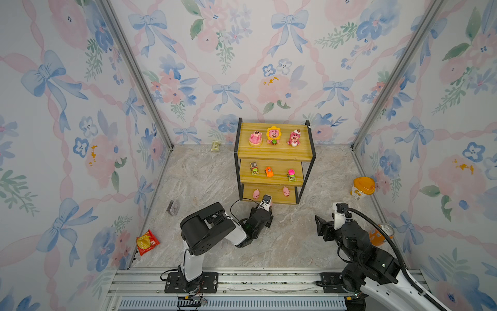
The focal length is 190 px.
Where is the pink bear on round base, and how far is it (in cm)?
(256, 139), 72.8 cm
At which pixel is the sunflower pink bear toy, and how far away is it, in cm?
(273, 133), 72.1 cm
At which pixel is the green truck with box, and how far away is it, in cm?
(253, 165), 85.5 cm
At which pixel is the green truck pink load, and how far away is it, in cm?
(291, 174), 83.7 cm
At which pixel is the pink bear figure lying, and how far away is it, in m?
(294, 138), 0.716 m
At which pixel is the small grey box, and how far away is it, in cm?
(173, 208), 90.6 cm
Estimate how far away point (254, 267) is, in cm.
80.2
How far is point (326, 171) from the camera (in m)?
1.102
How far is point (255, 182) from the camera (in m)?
0.852
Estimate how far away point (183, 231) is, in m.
0.509
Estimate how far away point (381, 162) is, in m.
1.020
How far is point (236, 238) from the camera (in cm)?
65.0
